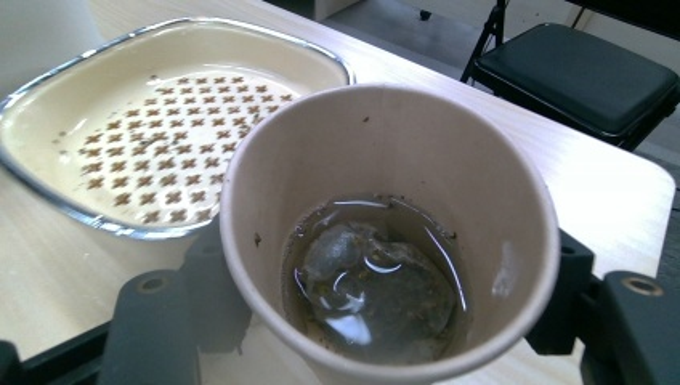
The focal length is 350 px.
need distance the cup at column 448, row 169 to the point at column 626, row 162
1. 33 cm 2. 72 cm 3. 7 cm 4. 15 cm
1.
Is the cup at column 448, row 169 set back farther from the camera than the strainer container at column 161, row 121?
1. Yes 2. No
2.
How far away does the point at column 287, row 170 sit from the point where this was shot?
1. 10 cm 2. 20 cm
1.
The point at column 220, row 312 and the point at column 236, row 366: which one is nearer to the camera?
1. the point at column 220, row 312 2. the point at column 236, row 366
1.
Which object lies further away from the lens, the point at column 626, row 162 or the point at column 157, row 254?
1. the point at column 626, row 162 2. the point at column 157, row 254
1.
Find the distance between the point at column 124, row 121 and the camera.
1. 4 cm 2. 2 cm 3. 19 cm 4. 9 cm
3.
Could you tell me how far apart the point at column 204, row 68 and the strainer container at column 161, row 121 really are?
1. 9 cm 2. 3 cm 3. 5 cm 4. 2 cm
3.
